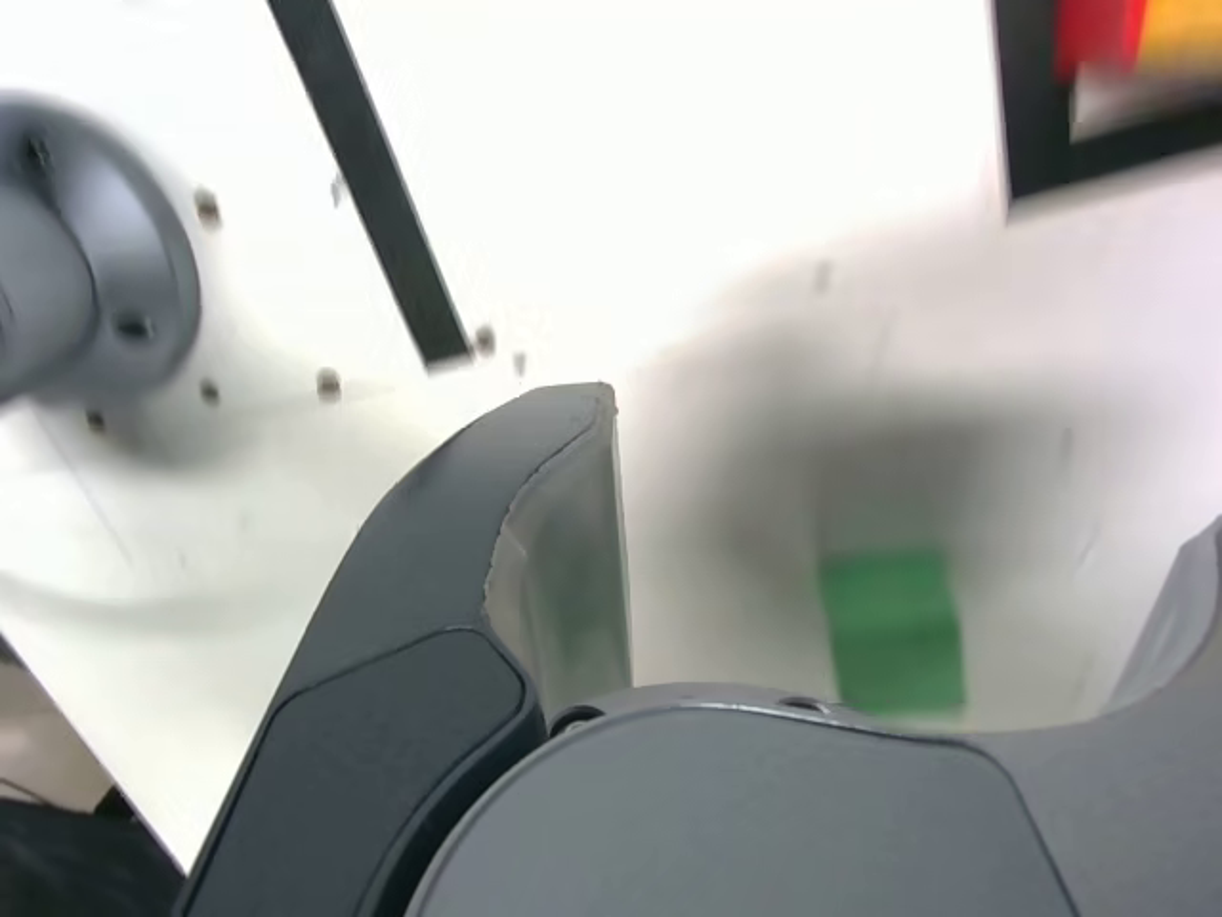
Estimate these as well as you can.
Input: Give your best guess for how wide the green cube near (890, 631) is. (in inches)
Output: The estimated width of the green cube near (890, 631) is 1.6in.
